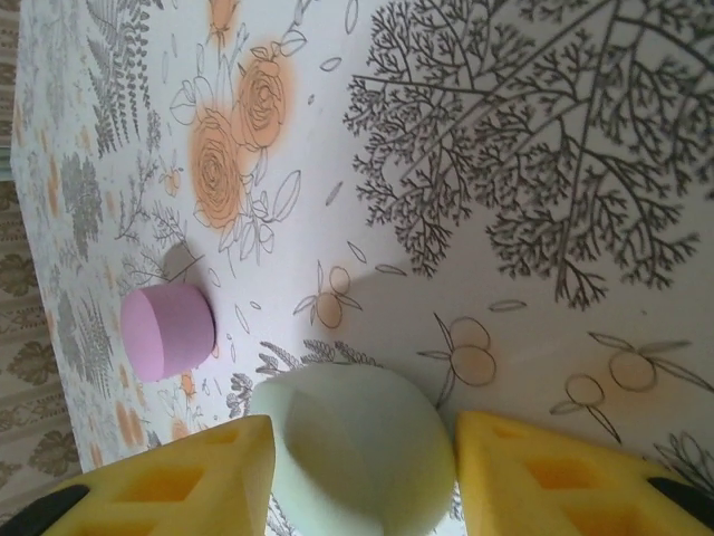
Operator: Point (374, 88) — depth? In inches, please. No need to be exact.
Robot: around 4 inches
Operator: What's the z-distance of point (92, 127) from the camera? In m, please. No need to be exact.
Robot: around 0.28 metres
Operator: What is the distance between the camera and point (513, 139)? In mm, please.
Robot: around 78 millimetres
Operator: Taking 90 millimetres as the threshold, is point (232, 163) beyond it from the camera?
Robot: yes
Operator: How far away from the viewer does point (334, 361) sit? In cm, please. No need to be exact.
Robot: around 13 centimetres
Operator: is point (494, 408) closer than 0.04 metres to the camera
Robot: no
